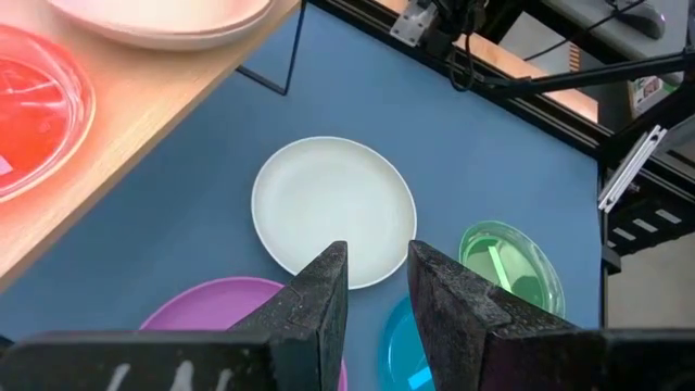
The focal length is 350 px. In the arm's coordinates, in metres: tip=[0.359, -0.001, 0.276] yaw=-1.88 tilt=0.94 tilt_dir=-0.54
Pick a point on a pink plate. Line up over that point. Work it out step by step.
Pink plate: pixel (209, 308)
Going straight down, the gripper lands at: (277, 365)
Offset right in the image ~ -0.070 m
Offset up in the image ~ 0.044 m
Image right, in the arm's axes = (cos(yaw), sin(yaw)) = (cos(-1.88), sin(-1.88)) = (-0.304, -0.953)
Image up, in the arm's axes = (-sin(yaw), cos(yaw)) = (0.953, -0.304)
Move = offset right * image right + offset up * image up = -0.070 * (-0.304, -0.953) + 0.044 * (0.953, -0.304) = (0.063, 0.053) m
Goal = tip + move = (0.359, -0.001) + (0.063, 0.053) = (0.422, 0.052) m
Distance to move = sqrt(0.063**2 + 0.053**2) = 0.082 m
Already lined up (within 0.02 m)? 0.082 >= 0.02, so no
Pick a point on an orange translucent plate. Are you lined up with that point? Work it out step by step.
Orange translucent plate: pixel (47, 90)
Going straight down, the gripper lands at: (277, 365)
Offset right in the image ~ -0.189 m
Offset up in the image ~ 0.145 m
Image right, in the arm's axes = (cos(yaw), sin(yaw)) = (cos(-1.88), sin(-1.88)) = (-0.304, -0.953)
Image up, in the arm's axes = (-sin(yaw), cos(yaw)) = (0.953, -0.304)
Move = offset right * image right + offset up * image up = -0.189 * (-0.304, -0.953) + 0.145 * (0.953, -0.304) = (0.196, 0.136) m
Goal = tip + move = (0.359, -0.001) + (0.196, 0.136) = (0.555, 0.135) m
Distance to move = sqrt(0.196**2 + 0.136**2) = 0.239 m
Lined up (within 0.02 m)? 0.239 >= 0.02, so no
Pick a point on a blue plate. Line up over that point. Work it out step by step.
Blue plate: pixel (404, 369)
Going straight down, the gripper lands at: (277, 365)
Offset right in the image ~ 0.126 m
Offset up in the image ~ -0.001 m
Image right, in the arm's axes = (cos(yaw), sin(yaw)) = (cos(-1.88), sin(-1.88)) = (-0.304, -0.953)
Image up, in the arm's axes = (-sin(yaw), cos(yaw)) = (0.953, -0.304)
Move = offset right * image right + offset up * image up = 0.126 * (-0.304, -0.953) + (-0.001) * (0.953, -0.304) = (-0.039, -0.120) m
Goal = tip + move = (0.359, -0.001) + (-0.039, -0.120) = (0.320, -0.121) m
Distance to move = sqrt((-0.039)**2 + (-0.120)**2) = 0.126 m
Already lined up (within 0.02 m)? 0.126 >= 0.02, so no
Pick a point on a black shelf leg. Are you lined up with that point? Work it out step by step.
Black shelf leg: pixel (276, 90)
Going straight down, the gripper lands at: (277, 365)
Offset right in the image ~ -0.041 m
Offset up in the image ~ 0.342 m
Image right, in the arm's axes = (cos(yaw), sin(yaw)) = (cos(-1.88), sin(-1.88)) = (-0.304, -0.953)
Image up, in the arm's axes = (-sin(yaw), cos(yaw)) = (0.953, -0.304)
Move = offset right * image right + offset up * image up = -0.041 * (-0.304, -0.953) + 0.342 * (0.953, -0.304) = (0.338, -0.065) m
Goal = tip + move = (0.359, -0.001) + (0.338, -0.065) = (0.697, -0.066) m
Distance to move = sqrt(0.338**2 + (-0.065)**2) = 0.344 m
Lined up (within 0.02 m)? 0.344 >= 0.02, so no
